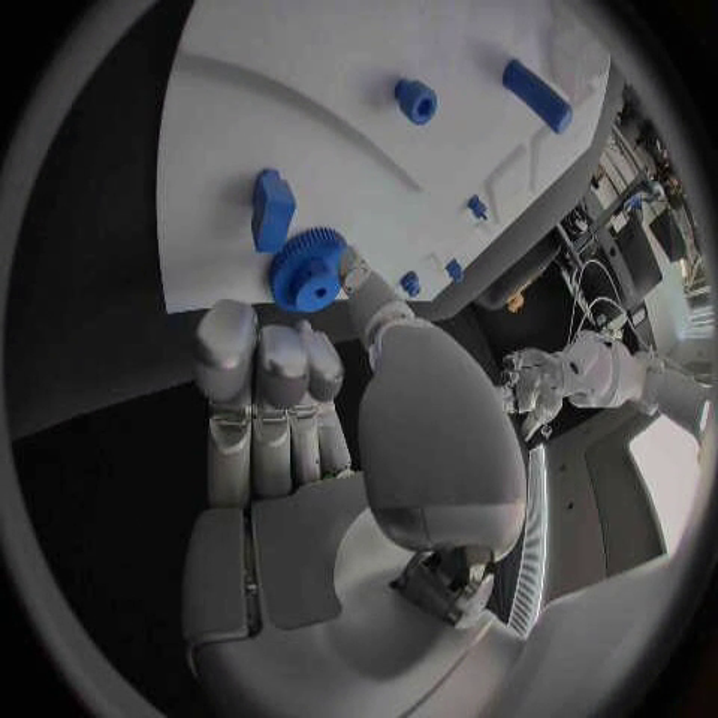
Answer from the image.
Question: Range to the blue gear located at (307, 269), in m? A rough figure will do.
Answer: 0.12 m

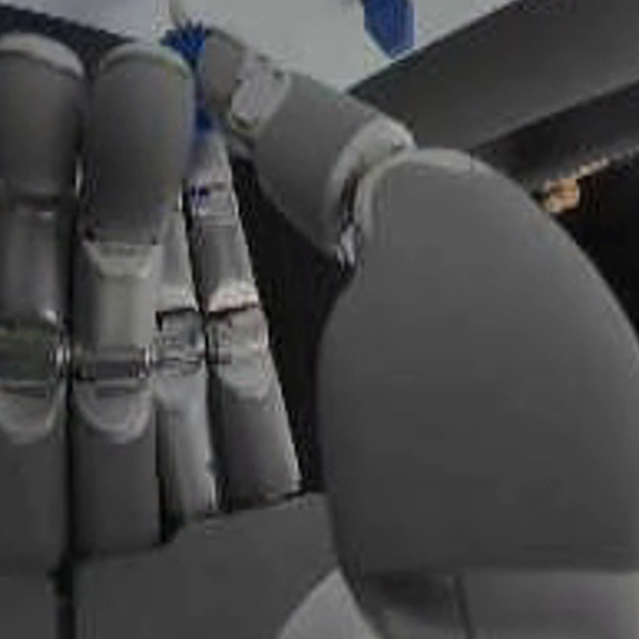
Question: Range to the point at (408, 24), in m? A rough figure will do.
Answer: 0.16 m

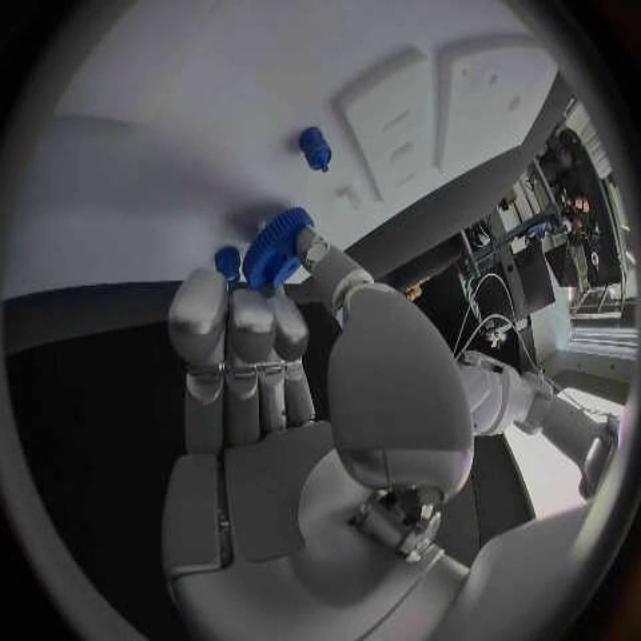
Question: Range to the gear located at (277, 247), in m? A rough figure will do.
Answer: 0.11 m

